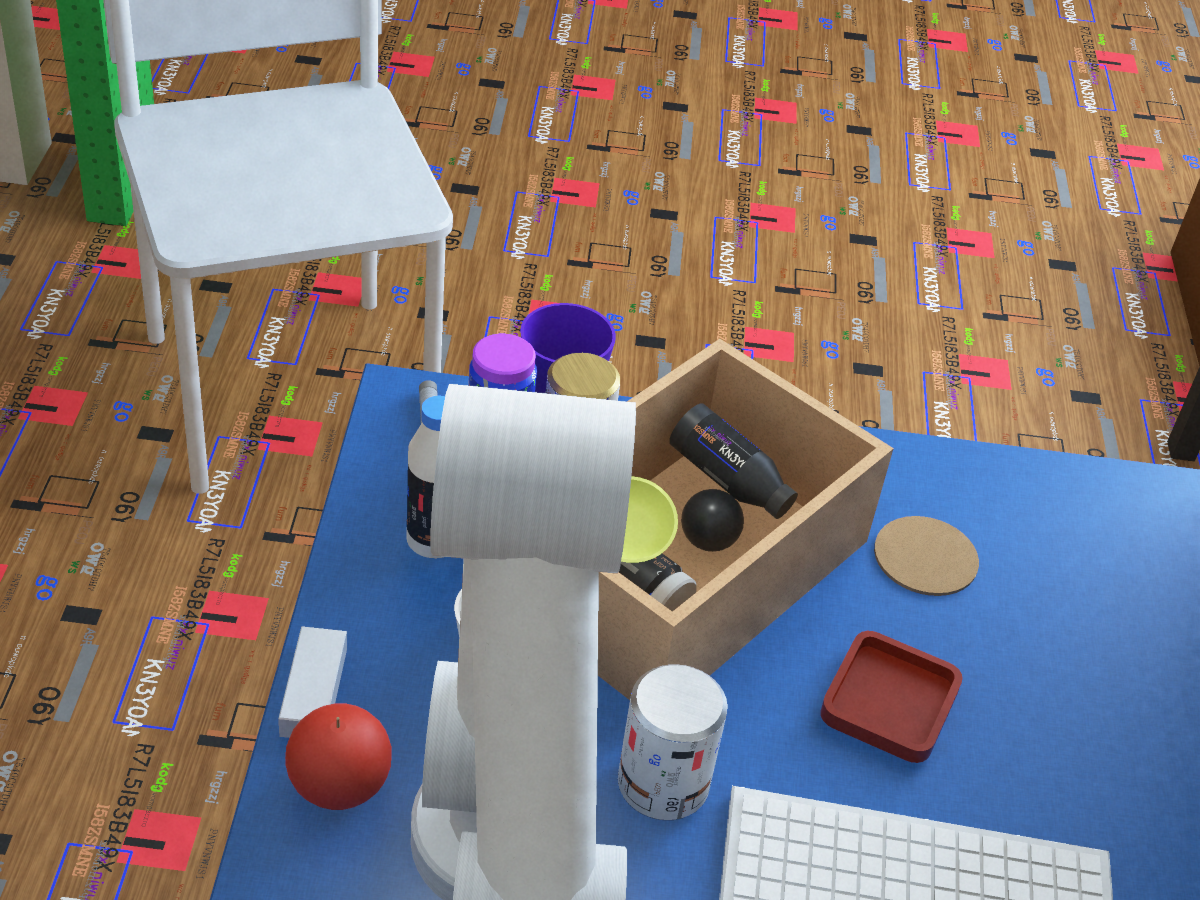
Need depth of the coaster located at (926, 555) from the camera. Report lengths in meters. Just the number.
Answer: 1.60
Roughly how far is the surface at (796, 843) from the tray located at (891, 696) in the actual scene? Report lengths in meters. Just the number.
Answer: 0.19
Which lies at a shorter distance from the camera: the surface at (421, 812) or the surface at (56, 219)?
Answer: surface at (421, 812)
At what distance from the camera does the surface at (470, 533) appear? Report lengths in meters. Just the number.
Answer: 1.02
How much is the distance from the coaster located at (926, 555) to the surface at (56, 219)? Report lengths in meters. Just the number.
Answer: 2.16
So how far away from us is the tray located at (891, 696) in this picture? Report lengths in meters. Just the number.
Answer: 1.47
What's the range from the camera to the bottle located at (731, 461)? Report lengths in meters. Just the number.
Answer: 1.54
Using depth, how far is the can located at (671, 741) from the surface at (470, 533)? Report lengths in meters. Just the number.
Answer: 0.34
